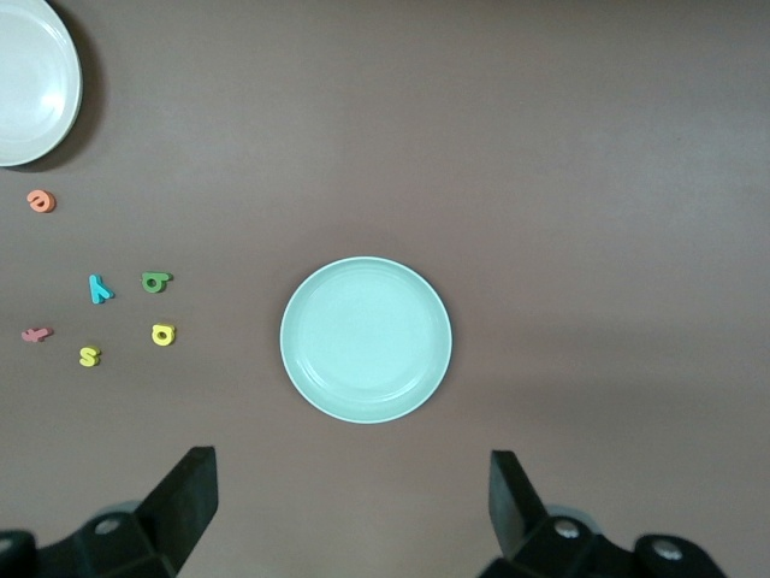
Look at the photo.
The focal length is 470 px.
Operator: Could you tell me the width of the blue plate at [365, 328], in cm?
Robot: 19.8 cm.
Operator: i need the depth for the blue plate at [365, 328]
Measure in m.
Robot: 0.555 m.
